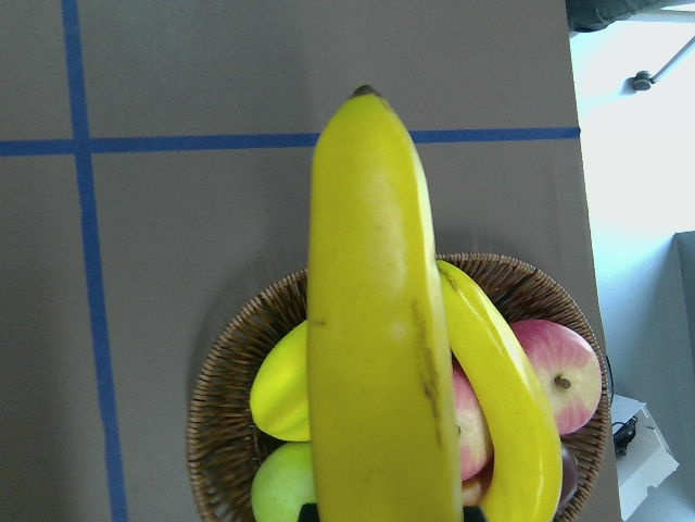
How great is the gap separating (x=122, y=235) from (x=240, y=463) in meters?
0.18

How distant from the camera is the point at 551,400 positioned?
0.34m

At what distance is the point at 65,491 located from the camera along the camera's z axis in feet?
1.08

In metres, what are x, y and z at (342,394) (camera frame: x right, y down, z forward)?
(-0.001, 0.035, 0.128)

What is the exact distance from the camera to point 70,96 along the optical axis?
0.34 meters

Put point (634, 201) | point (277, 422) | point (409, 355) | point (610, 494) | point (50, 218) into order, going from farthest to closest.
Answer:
1. point (634, 201)
2. point (610, 494)
3. point (50, 218)
4. point (277, 422)
5. point (409, 355)

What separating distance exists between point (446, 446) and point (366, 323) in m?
0.04

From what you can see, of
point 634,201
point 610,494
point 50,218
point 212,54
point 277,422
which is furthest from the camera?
point 634,201

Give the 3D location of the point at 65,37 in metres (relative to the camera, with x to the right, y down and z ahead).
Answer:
(-0.193, -0.151, 0.341)

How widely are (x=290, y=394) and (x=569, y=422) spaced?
0.19 meters

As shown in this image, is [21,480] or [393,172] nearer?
[393,172]

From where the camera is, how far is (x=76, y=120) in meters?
0.34

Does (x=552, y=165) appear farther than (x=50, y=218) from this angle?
Yes

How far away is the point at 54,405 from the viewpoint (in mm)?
330

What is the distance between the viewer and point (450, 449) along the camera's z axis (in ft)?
0.41

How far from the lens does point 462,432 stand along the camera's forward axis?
0.32 meters

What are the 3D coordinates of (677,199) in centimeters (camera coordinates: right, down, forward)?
(101.7, -18.4, 154.3)

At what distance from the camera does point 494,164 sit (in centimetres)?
42.6

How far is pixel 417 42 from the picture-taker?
410 millimetres

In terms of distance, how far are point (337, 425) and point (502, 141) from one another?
0.36m

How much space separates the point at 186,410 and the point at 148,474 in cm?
4.9

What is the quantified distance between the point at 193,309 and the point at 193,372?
4.5 centimetres
